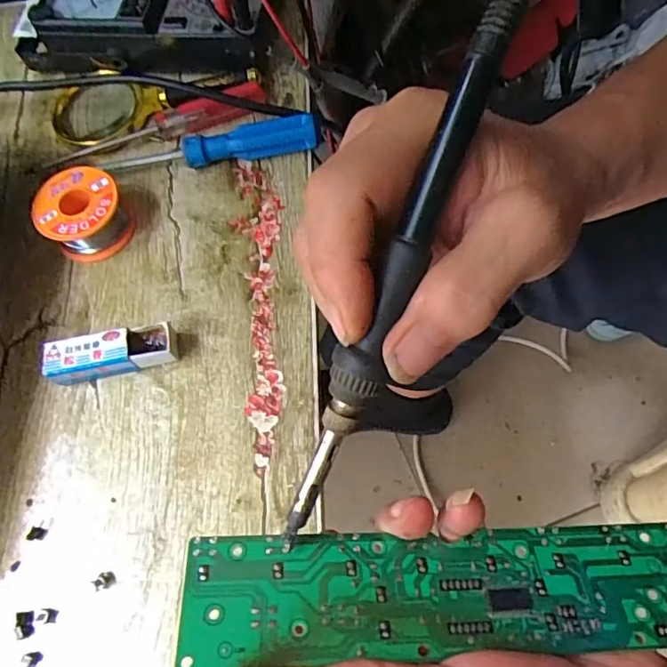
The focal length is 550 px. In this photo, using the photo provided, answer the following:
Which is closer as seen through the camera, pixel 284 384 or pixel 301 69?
pixel 284 384

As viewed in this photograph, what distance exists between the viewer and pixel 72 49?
0.40 meters

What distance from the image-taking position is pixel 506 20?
0.16m

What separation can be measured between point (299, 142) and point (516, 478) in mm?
558

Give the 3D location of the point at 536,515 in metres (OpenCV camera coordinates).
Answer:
(0.266, 0.238, 0.715)

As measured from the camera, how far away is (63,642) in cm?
27.4

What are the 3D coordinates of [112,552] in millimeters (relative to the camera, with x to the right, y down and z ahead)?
(-116, 115, 288)

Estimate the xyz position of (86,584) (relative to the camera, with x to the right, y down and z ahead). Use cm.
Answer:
(-12.8, 13.0, 28.3)

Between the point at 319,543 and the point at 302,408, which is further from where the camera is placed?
the point at 302,408

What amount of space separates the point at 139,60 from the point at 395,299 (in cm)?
33.8

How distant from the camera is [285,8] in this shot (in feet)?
1.35

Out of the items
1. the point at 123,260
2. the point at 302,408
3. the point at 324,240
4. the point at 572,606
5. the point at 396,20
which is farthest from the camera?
the point at 396,20

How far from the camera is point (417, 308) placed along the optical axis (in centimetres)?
17.4

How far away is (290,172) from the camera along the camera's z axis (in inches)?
14.57

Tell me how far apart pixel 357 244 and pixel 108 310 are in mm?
231

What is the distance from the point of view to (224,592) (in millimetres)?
202

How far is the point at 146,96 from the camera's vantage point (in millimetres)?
401

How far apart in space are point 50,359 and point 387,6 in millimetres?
680

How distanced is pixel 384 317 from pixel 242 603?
0.12 meters

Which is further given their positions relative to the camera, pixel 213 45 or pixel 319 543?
pixel 213 45

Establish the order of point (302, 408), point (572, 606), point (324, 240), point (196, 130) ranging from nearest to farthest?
point (324, 240), point (572, 606), point (302, 408), point (196, 130)

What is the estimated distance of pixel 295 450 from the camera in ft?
0.98

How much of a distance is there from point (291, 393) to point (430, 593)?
5.37 inches
